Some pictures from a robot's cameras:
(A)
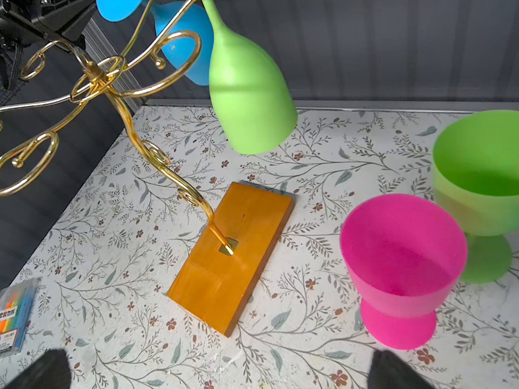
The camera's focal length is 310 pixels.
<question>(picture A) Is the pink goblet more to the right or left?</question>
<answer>Right</answer>
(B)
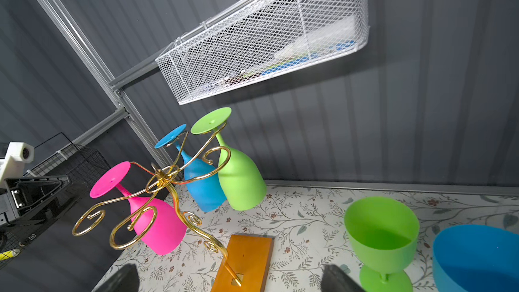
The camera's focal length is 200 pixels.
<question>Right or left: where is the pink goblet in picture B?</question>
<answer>Left</answer>
